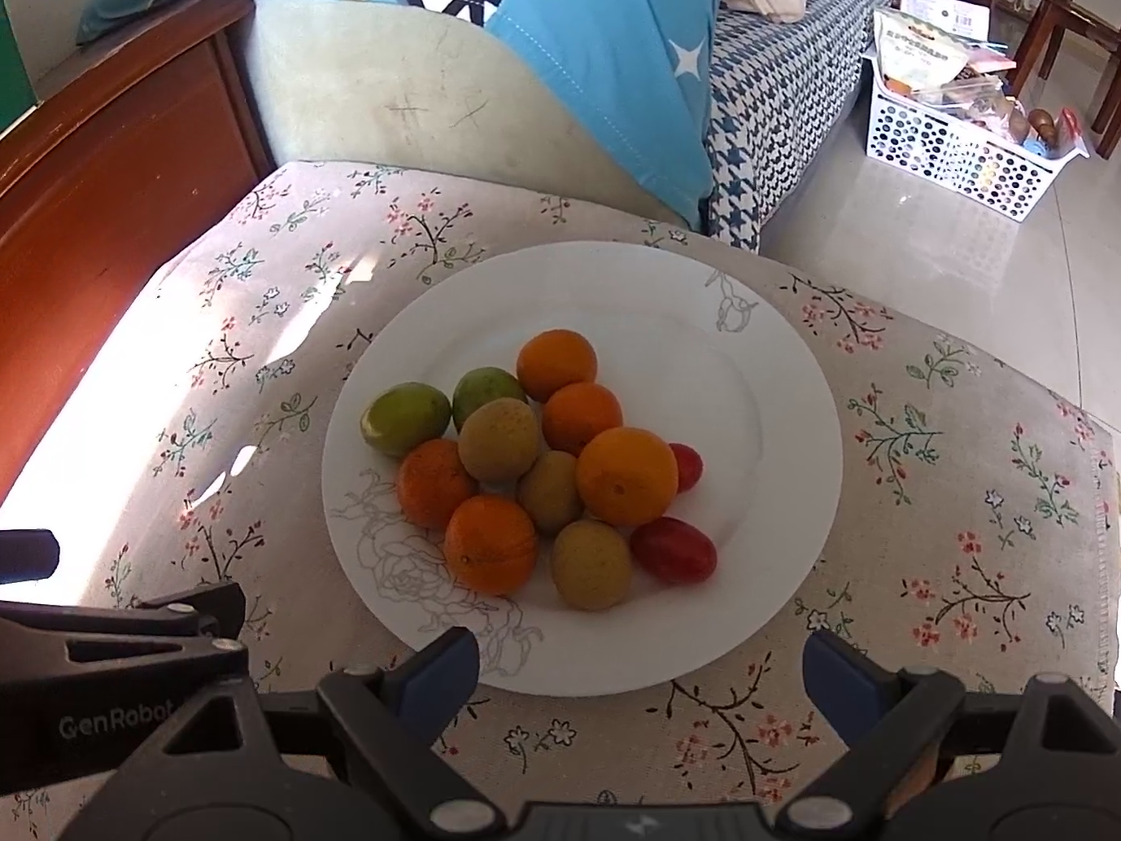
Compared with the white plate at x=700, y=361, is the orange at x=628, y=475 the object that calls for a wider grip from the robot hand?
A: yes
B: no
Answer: B
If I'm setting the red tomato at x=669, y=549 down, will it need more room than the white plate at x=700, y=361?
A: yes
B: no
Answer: B
